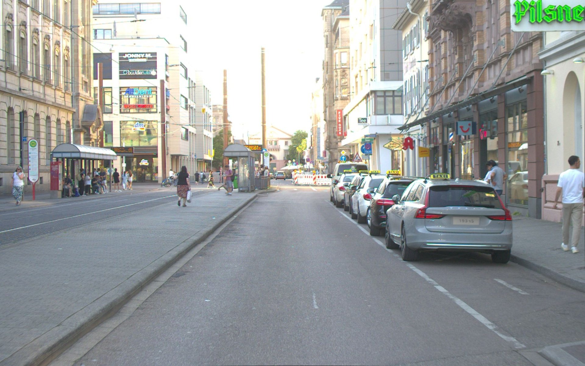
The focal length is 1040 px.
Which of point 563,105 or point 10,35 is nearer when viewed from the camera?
point 563,105

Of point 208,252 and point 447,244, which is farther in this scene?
point 208,252

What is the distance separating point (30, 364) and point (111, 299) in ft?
12.7

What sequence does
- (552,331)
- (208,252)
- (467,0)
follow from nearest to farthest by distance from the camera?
(552,331) < (208,252) < (467,0)

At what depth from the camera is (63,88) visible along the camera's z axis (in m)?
76.3

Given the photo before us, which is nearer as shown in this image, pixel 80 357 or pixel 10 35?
pixel 80 357

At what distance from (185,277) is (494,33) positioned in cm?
2450

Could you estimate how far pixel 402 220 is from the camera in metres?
20.5

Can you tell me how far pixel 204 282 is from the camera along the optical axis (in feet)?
47.3

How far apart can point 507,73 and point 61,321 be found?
1081 inches

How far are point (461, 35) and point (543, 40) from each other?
1580 centimetres

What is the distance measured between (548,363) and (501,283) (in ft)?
21.3

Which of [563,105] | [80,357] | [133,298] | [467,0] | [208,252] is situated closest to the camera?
[80,357]

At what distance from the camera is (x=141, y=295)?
40.7 feet

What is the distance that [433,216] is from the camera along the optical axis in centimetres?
1756

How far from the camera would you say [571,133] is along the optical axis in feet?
88.5

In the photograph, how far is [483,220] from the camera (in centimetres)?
1743

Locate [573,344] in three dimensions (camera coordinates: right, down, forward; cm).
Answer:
(265, 153, 975)

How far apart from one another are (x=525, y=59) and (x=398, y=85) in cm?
4582

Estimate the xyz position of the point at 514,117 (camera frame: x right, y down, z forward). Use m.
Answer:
(7.05, -1.93, 32.90)

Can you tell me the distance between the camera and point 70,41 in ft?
255

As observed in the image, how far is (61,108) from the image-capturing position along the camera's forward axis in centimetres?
7513

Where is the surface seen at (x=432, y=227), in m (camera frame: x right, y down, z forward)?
(2.39, 0.80, 17.56)
